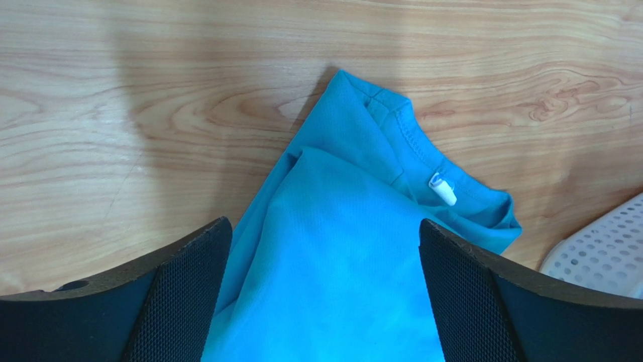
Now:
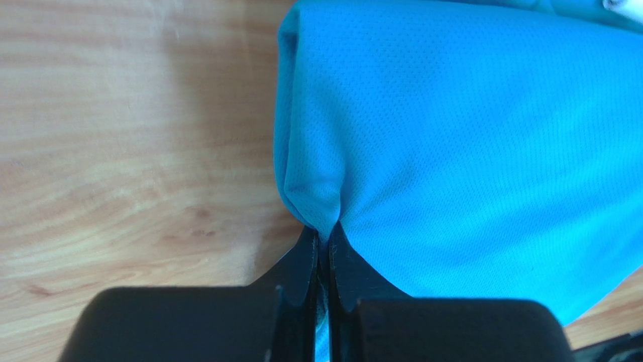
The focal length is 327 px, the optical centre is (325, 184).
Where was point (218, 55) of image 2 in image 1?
[224, 172]
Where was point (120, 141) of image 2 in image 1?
[157, 219]
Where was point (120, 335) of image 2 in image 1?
on the gripper
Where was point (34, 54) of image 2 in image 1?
[123, 172]
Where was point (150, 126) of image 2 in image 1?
[177, 211]
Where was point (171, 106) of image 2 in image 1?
[192, 199]
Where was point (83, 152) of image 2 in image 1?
[132, 226]
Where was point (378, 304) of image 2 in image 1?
on the gripper
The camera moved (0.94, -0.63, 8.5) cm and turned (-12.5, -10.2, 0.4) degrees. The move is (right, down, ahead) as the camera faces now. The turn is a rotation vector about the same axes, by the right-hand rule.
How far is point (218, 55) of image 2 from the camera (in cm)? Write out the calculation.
In image 1: (224, 172)
Lens distortion: small
Without the rotation = (224, 172) rotated by (12.5, 10.2, -0.4) degrees = (283, 101)
Parallax in x = 283 - 218 = 65 px
Pixels from centre = 283 - 325 = -42 px
Depth = (focal length × move right - pixels from centre × move ahead) / parallax = (327 × 0.94 - (-42) × 8.5) / 65 = (307.38 - (-357)) / 65 = 664.38 / 65 = 10.2 cm
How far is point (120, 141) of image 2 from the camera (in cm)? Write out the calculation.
In image 1: (157, 219)
Lens distortion: small
Without the rotation = (157, 219) rotated by (12.5, 10.2, -0.4) degrees = (225, 148)
Parallax in x = 225 - 120 = 105 px
Pixels from centre = 225 - 325 = -100 px
Depth = (focal length × move right - pixels from centre × move ahead) / parallax = (327 × 0.94 - (-100) × 8.5) / 105 = (307.38 - (-850)) / 105 = 1157.38 / 105 = 11.0 cm
